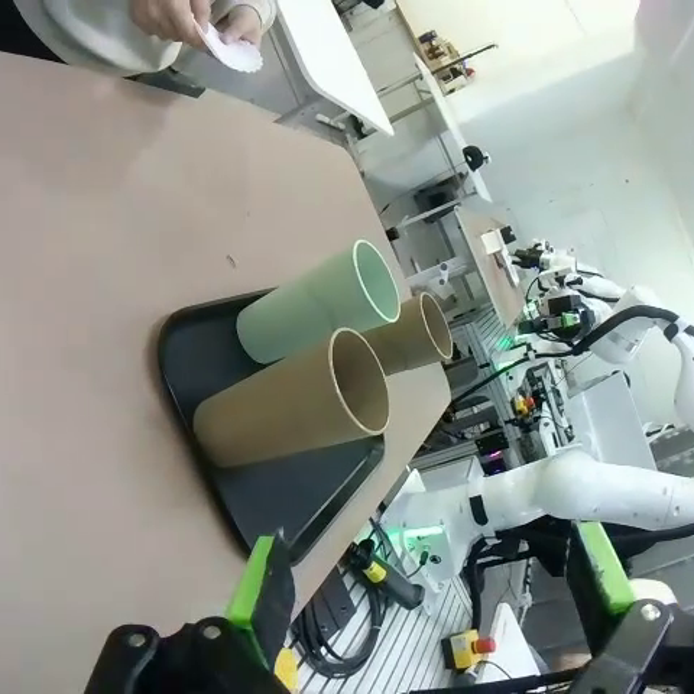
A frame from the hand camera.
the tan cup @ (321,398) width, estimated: 2.8 inches
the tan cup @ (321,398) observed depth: 14.4 inches
